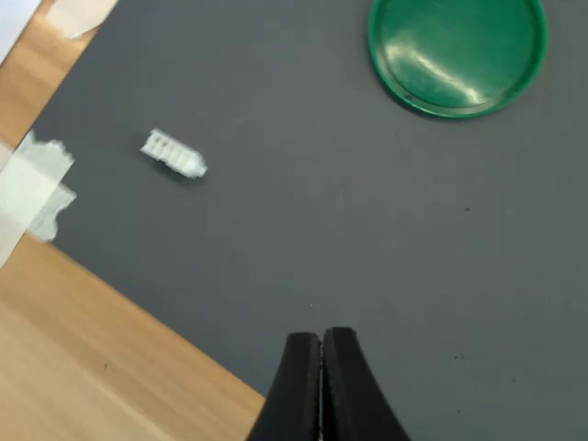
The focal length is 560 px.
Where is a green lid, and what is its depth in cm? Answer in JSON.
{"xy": [457, 51], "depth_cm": 28.8}
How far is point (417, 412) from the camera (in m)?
0.277
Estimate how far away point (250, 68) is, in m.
0.295
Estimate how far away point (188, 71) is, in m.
0.296
